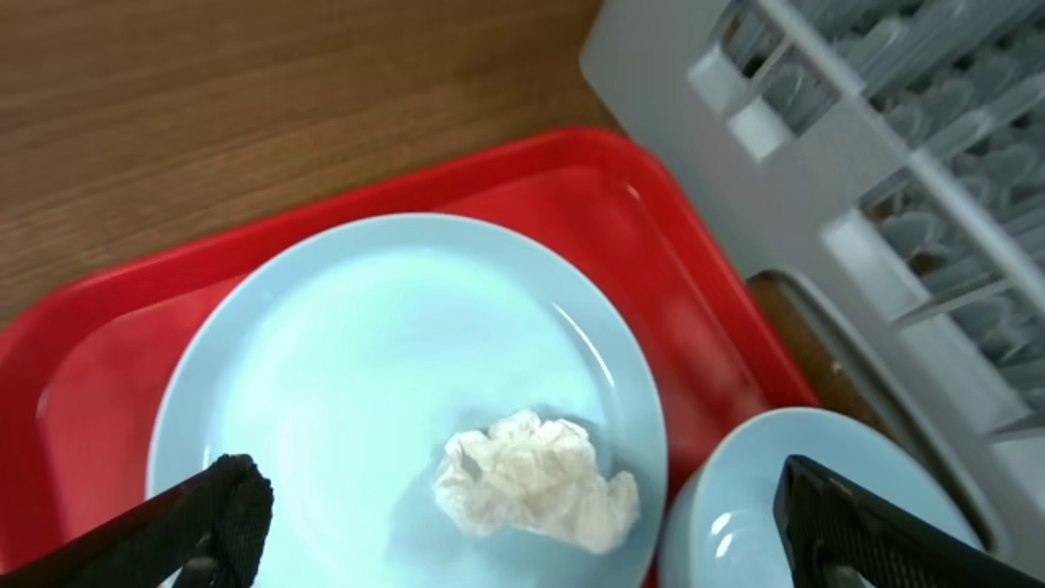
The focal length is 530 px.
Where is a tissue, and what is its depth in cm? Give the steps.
Position in the image: (520, 481)
Edges: (441, 463), (638, 493)
Apparent size = √((638 - 441)² + (493 - 463)²) = 199 px
True size ≈ 7.8 cm
Distance from the camera = focal length × true size / apparent size = 530 × 7.8 / 199 = 20.8 cm
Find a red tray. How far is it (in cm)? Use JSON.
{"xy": [572, 187], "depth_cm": 27.1}
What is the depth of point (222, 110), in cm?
25.1
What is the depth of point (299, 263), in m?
0.213
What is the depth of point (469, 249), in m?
0.235
